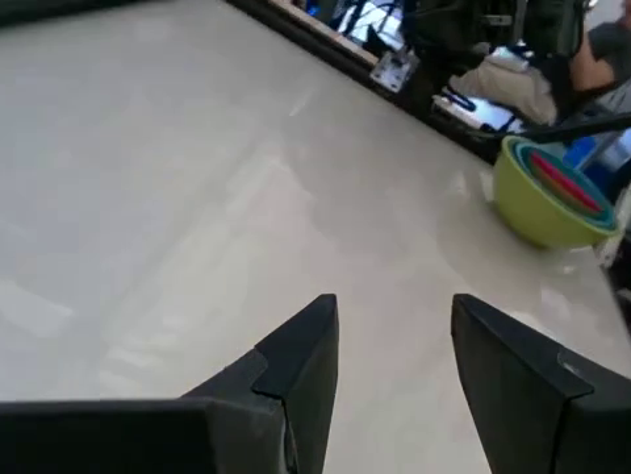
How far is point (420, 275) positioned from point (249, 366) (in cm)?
35.0

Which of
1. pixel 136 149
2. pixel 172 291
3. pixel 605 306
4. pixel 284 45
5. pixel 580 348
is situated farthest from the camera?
pixel 284 45

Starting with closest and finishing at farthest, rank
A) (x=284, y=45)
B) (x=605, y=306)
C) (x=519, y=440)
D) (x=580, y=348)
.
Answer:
(x=519, y=440) → (x=580, y=348) → (x=605, y=306) → (x=284, y=45)

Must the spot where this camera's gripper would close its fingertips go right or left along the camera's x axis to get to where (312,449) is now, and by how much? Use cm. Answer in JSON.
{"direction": "left", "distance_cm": 2.1}

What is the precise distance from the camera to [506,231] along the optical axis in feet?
1.816

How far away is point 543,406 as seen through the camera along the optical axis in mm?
60

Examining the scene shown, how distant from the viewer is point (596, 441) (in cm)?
4.8

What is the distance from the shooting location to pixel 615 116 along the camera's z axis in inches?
21.73

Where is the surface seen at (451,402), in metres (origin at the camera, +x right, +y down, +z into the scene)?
(0.103, 0.125, 0.312)

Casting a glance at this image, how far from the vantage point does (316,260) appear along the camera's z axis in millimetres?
353

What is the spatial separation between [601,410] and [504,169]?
1.699 feet

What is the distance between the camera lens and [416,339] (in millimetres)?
341

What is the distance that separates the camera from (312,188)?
1.375 feet

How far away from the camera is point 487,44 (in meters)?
0.500

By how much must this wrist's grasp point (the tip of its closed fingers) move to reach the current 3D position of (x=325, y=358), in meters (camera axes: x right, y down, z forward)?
(-0.019, 0.004, -0.025)

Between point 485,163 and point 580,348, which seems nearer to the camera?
point 580,348

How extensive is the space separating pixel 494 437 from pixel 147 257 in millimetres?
253

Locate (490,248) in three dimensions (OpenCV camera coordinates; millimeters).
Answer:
(215, 14, 503)

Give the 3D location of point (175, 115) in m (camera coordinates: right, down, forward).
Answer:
(-0.127, -0.111, 0.402)

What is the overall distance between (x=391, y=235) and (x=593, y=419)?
1.244ft

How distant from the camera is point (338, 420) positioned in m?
0.263

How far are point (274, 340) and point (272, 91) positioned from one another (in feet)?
1.583

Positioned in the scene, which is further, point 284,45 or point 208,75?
point 284,45

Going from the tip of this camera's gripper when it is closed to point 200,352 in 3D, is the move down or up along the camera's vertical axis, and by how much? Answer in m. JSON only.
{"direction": "down", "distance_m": 0.048}

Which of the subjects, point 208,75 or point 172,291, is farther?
point 208,75

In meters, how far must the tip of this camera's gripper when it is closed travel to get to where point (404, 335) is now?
0.243

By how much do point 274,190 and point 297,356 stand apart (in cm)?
32.8
